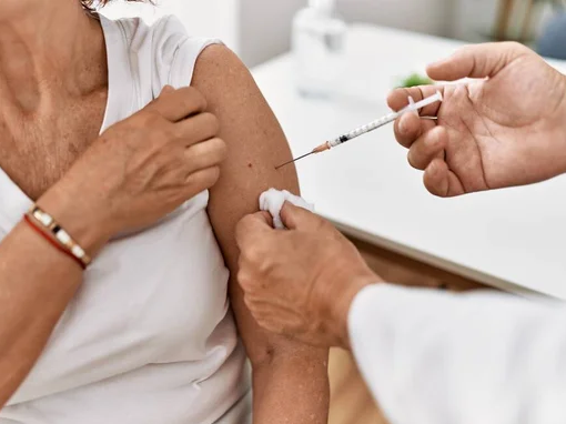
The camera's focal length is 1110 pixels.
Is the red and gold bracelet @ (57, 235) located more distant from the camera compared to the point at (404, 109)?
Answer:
No.
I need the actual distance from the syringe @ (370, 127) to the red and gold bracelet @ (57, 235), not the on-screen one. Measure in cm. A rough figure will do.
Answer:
Somewhere around 27 cm.
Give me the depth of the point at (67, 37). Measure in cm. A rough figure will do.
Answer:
Depth: 82 cm.
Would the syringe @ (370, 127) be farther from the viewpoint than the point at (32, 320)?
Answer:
Yes.
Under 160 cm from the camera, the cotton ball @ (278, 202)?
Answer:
Yes.
